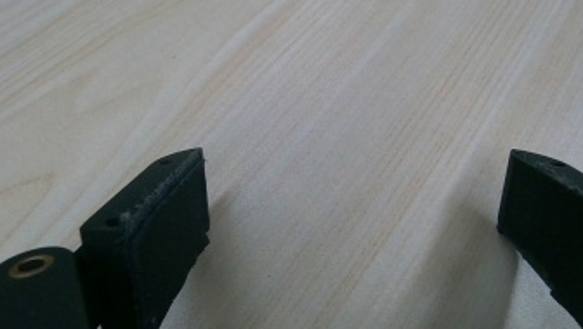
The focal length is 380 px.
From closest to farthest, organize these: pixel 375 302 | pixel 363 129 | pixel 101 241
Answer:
1. pixel 101 241
2. pixel 375 302
3. pixel 363 129

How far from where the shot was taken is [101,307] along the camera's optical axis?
66 mm

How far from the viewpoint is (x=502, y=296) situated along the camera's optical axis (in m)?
0.09

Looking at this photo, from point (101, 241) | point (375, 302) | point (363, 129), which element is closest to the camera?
point (101, 241)

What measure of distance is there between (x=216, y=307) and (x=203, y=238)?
0.058ft

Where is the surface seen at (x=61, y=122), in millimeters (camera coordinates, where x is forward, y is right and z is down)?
(124, -72, -14)

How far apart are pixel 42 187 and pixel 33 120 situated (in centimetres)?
2.5

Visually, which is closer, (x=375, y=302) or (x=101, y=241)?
(x=101, y=241)

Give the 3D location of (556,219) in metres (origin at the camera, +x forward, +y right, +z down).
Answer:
(0.071, 0.052, 0.011)

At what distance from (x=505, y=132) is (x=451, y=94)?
2.1cm

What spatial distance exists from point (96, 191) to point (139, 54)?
5.1 centimetres

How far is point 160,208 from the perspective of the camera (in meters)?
0.07

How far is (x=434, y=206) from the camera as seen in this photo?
0.10 metres

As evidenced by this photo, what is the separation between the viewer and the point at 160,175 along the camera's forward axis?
0.253 ft

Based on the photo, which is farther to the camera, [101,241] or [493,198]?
[493,198]

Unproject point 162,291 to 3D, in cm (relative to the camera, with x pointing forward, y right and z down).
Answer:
(7.2, -2.3, 2.3)

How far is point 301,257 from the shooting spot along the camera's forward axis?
10.1cm

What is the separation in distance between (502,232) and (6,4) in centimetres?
19.2

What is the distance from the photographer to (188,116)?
12.2 cm

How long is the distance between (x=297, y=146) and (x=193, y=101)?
3.8 cm

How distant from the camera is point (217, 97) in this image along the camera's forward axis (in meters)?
0.12

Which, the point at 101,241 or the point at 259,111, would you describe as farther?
the point at 259,111

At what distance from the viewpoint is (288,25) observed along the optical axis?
137 millimetres
